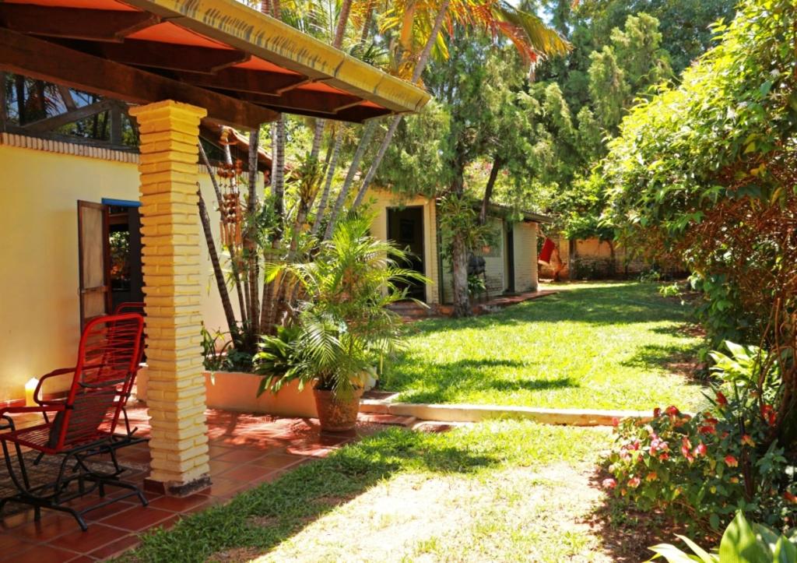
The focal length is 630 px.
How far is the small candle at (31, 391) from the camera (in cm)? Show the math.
Opposite edges: (32, 377), (28, 406)
True span ≈ 34.3 cm
Span in the image = √((32 − 28)² + (406 − 377)²) = 29 px
Depth = focal length × true span / span in the image = 630 × 34.3 / 29 = 745.1 cm
